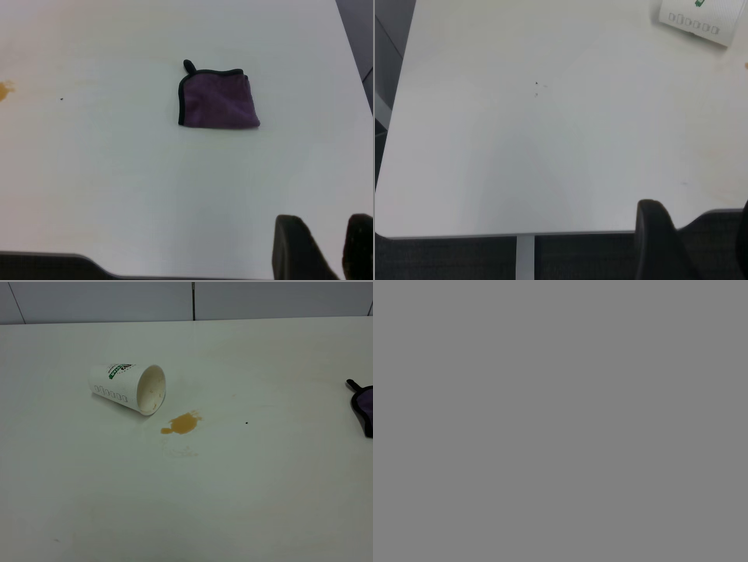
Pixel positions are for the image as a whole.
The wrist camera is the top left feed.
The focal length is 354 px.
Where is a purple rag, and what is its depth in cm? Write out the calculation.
Pixel: (218, 98)
Endpoints: (178, 92), (252, 96)
Apparent size = √((252 - 178)² + (96 - 92)²) = 74 px
Actual size ≈ 12.1 cm
Depth = focal length × actual size / apparent size = 354 × 12.1 / 74 = 57.9 cm
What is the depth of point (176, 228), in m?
0.484
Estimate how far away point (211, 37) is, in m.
0.662
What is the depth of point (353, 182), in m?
0.530
